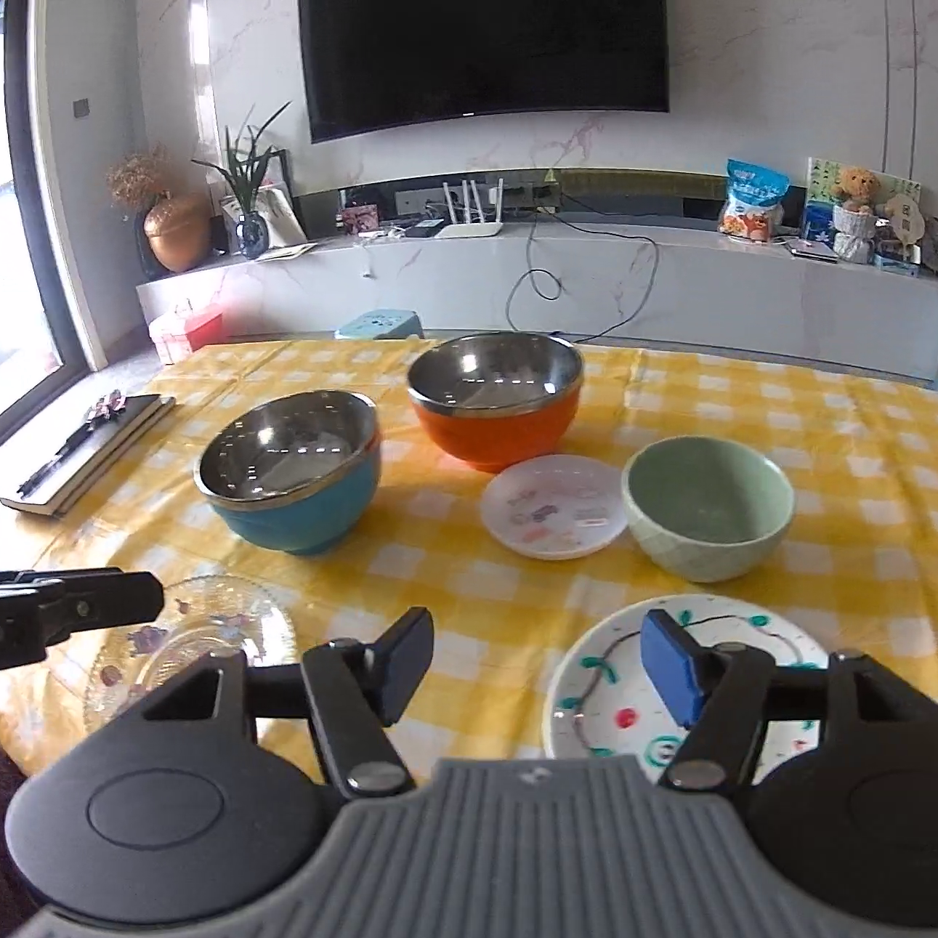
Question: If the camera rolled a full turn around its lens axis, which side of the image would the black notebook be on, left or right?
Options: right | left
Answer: left

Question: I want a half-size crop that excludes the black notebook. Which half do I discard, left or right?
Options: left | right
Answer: left

